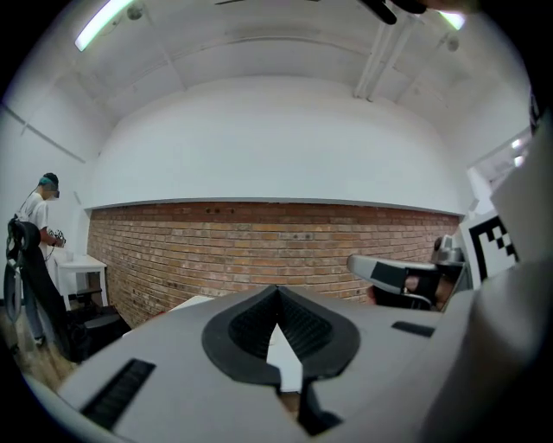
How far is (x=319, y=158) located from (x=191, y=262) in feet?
3.878

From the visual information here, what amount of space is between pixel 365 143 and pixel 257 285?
1375 millimetres

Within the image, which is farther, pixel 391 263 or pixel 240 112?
pixel 240 112

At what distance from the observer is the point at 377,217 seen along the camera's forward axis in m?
0.922

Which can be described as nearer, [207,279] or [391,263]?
[391,263]

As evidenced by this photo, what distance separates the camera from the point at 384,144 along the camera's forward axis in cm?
85.4

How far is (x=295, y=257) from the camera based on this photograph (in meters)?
0.859

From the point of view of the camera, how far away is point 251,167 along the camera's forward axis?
821 mm

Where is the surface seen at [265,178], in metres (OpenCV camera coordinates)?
(-0.068, -0.274, 0.808)

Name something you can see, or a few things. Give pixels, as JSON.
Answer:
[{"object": "person", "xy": [37, 208]}]

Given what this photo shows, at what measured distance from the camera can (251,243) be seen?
2.869ft

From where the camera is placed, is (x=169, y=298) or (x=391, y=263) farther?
(x=169, y=298)

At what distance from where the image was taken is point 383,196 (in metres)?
0.797

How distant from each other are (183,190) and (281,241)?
77.5 centimetres

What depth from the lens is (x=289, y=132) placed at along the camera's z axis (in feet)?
2.871

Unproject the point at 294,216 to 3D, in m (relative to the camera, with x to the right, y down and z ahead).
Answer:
(0.126, -0.034, 0.914)

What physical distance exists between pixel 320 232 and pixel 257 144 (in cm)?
76.8

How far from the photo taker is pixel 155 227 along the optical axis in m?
0.882
